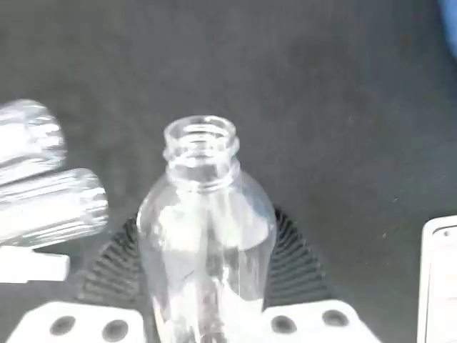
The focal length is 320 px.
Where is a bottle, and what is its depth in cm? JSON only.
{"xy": [19, 153], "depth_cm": 19.6}
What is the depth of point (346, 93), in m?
0.218
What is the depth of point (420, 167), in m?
0.235
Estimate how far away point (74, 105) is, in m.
0.208
